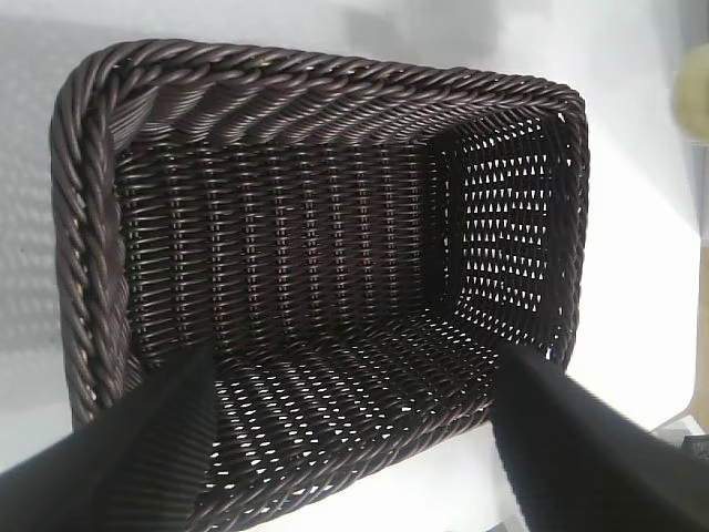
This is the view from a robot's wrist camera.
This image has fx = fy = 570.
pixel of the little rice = Not found
basket pixel = (320, 277)
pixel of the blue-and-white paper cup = Not in view
